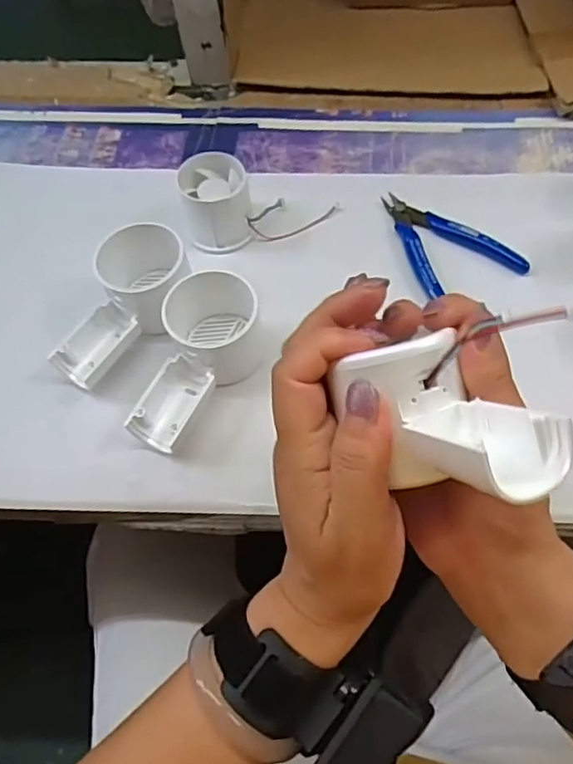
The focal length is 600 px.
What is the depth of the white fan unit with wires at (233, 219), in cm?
46.3
